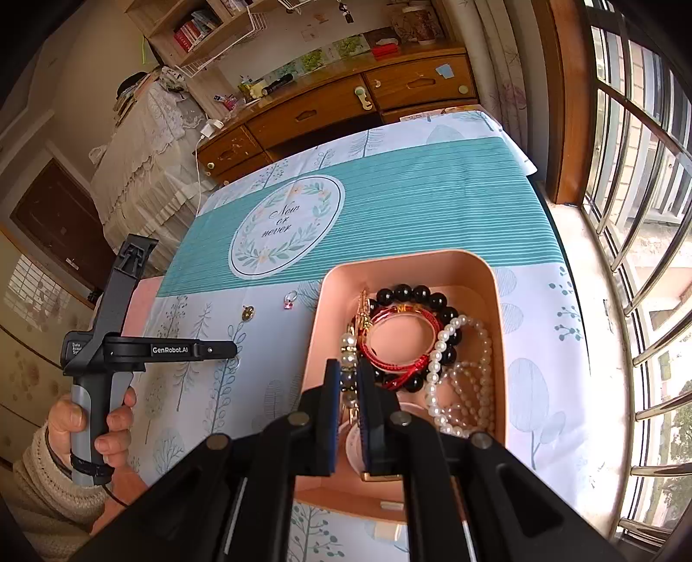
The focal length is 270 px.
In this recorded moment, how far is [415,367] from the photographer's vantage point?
16.8 cm

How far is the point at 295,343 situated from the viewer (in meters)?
0.249

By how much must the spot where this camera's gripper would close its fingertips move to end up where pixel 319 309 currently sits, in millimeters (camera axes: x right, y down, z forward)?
(-21, -28, 68)

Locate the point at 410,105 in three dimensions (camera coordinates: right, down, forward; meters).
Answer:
(0.206, -0.626, 0.673)

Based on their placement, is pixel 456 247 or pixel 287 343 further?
pixel 287 343

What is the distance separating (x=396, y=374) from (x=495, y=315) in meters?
0.078

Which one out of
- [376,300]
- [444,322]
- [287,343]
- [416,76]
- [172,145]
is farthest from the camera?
[172,145]

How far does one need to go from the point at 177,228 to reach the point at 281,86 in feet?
3.232

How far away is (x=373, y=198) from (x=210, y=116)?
129.4 centimetres

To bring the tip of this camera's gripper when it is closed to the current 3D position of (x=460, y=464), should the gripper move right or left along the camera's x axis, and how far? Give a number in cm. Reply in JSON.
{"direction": "right", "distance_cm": 3.4}

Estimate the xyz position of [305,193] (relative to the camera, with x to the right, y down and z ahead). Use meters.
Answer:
(-0.064, -0.163, 0.385)

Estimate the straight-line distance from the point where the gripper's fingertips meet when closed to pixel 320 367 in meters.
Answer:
0.063

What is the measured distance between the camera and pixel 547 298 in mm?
168

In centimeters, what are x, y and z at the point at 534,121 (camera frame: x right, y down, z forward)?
(56.6, -53.4, 51.1)

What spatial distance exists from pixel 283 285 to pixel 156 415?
11.08 inches

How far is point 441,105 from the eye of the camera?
0.643 metres

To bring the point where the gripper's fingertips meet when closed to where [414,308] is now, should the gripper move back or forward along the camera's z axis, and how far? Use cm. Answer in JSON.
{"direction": "forward", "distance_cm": 7.5}

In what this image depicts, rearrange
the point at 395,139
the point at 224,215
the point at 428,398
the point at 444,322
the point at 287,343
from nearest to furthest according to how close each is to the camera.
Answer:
1. the point at 428,398
2. the point at 444,322
3. the point at 287,343
4. the point at 395,139
5. the point at 224,215

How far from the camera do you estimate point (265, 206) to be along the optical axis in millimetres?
418

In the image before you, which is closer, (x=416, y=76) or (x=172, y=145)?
(x=416, y=76)

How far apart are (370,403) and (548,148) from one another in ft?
2.726

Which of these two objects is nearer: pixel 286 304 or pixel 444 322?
pixel 444 322

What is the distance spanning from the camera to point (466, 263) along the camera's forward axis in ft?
0.581

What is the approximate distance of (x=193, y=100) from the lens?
2.986 feet

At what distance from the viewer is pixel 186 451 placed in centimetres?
23.7

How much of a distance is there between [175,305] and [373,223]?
0.363m

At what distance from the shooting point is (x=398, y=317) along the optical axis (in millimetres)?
215
